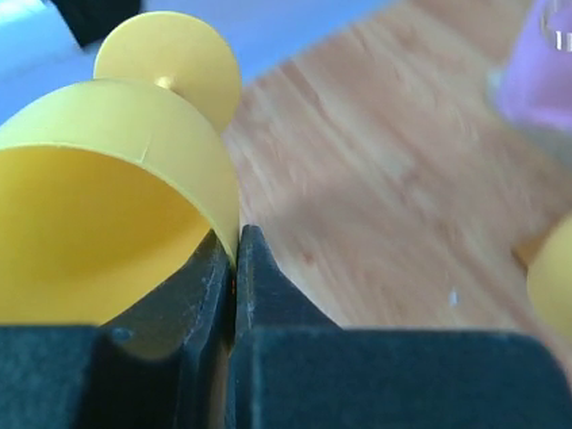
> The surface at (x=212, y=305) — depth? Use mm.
Roughly 91 mm from the viewpoint.
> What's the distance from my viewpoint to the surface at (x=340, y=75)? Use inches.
Approximately 32.0 in.
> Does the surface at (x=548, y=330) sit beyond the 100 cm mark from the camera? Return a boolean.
false
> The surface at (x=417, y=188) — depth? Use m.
Roughly 0.674 m from the viewpoint.
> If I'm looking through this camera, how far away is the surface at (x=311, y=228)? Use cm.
Its depth is about 68.4 cm.
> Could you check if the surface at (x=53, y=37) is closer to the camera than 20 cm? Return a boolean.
false
